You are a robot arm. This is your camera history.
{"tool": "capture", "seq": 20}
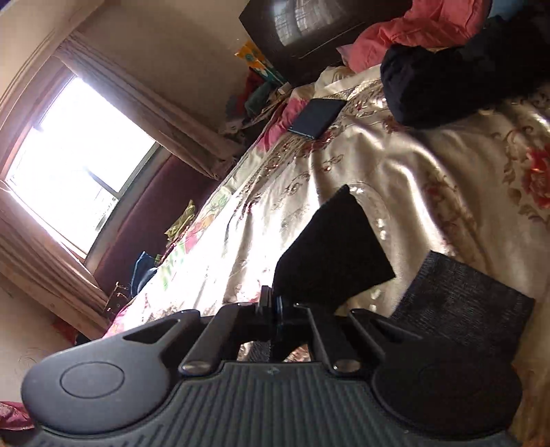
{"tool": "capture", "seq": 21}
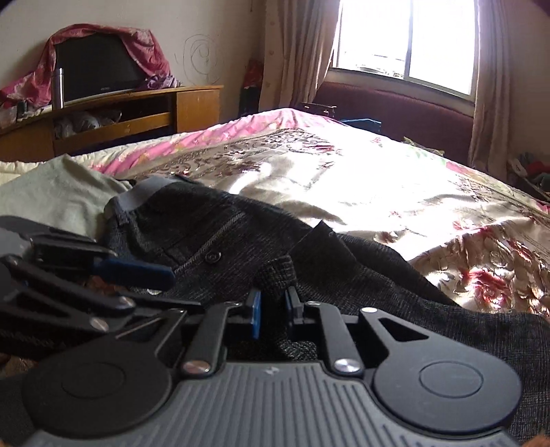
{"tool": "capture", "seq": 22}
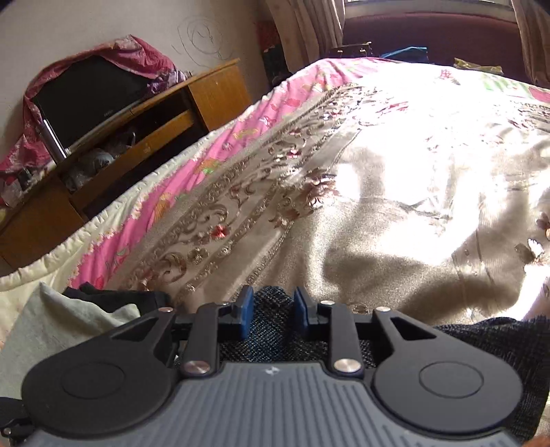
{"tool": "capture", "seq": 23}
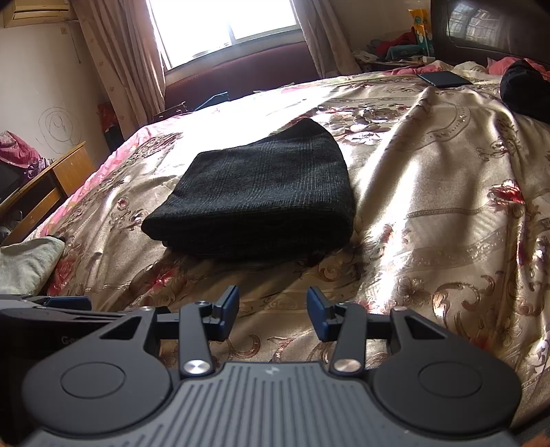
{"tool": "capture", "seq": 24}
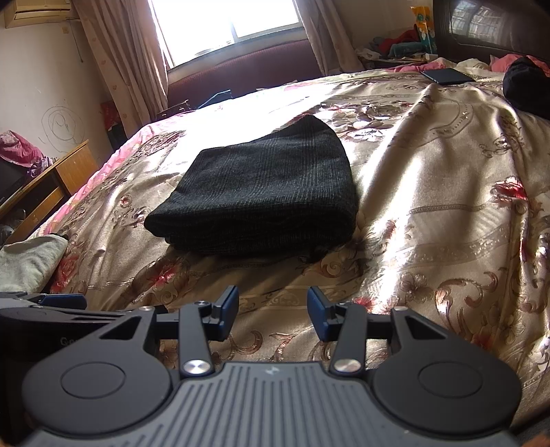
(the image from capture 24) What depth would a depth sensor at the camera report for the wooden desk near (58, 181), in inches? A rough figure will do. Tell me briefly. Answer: The wooden desk near (58, 181) sits 41 inches from the camera.
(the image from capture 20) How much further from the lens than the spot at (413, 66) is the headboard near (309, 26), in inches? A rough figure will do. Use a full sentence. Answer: The headboard near (309, 26) is more remote from the camera than the spot at (413, 66) by 21 inches.
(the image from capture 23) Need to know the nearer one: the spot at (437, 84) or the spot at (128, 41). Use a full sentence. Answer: Between the spot at (437, 84) and the spot at (128, 41), the one closer to the camera is the spot at (437, 84).
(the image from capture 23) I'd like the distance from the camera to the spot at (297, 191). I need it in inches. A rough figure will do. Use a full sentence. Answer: Judging by eye, the spot at (297, 191) is 10 inches from the camera.
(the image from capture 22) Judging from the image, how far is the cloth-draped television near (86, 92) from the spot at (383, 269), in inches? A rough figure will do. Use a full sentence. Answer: From the cloth-draped television near (86, 92) to the spot at (383, 269) it is 55 inches.
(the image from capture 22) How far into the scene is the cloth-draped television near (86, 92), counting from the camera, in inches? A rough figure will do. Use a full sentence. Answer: Relative to the camera, the cloth-draped television near (86, 92) sits at a depth of 34 inches.
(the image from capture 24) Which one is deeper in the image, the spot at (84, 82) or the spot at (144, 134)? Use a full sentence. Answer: Given the spot at (144, 134) and the spot at (84, 82), the farther one from the lens is the spot at (84, 82).
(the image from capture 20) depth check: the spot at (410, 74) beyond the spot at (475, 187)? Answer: yes
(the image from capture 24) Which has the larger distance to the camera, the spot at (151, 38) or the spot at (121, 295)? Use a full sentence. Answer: Depth comparison of the spot at (151, 38) and the spot at (121, 295): the farther is the spot at (151, 38).
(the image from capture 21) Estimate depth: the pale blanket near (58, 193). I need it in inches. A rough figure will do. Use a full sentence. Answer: Relative to the camera, the pale blanket near (58, 193) sits at a depth of 10 inches.
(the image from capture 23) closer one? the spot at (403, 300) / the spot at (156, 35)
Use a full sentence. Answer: Between the spot at (403, 300) and the spot at (156, 35), the lens is nearest to the spot at (403, 300).
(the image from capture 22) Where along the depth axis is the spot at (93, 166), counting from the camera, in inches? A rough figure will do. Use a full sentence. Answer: Relative to the camera, the spot at (93, 166) sits at a depth of 30 inches.
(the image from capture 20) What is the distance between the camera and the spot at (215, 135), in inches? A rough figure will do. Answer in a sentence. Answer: The camera's distance to the spot at (215, 135) comes out to 75 inches.
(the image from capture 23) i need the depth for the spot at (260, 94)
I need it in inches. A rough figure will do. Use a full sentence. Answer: Along the camera's viewing axis, the spot at (260, 94) is 43 inches out.
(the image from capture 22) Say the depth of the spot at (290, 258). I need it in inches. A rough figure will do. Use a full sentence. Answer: Judging by eye, the spot at (290, 258) is 9 inches from the camera.
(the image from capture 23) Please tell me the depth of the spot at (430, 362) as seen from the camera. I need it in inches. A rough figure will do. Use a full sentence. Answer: Looking through the camera, the spot at (430, 362) is about 2 inches away.
